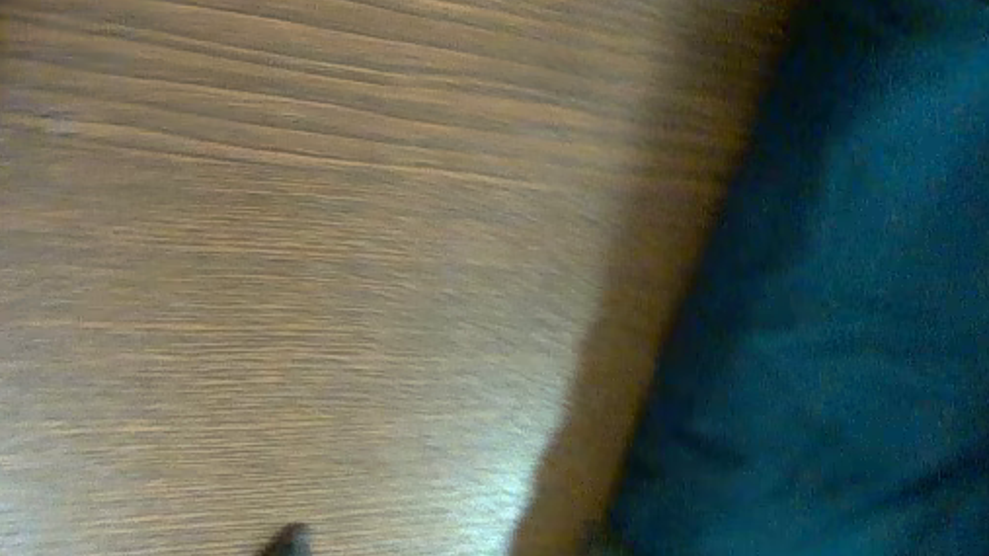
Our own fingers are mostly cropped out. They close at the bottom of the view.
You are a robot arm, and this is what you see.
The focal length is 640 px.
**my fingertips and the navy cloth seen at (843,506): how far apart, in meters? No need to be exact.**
0.18 meters

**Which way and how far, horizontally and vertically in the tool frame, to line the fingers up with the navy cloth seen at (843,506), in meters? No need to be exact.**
right 0.13 meters, then down 0.07 meters

